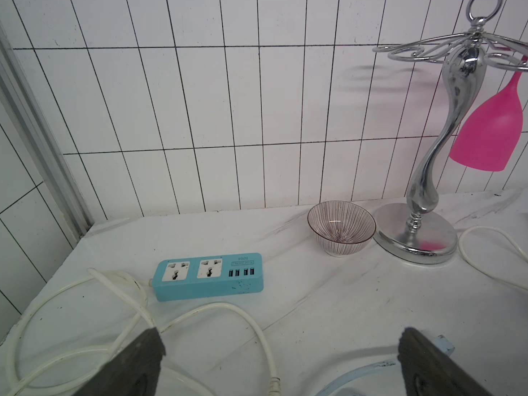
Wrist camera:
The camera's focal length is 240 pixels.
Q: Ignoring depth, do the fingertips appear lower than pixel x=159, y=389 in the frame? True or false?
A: False.
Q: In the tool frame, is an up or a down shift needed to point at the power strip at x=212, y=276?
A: Down.
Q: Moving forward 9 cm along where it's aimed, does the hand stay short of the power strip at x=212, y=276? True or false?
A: True.
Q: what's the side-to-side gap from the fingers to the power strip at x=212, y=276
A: Left 8.7 cm.
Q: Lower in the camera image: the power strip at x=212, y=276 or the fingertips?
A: The fingertips.
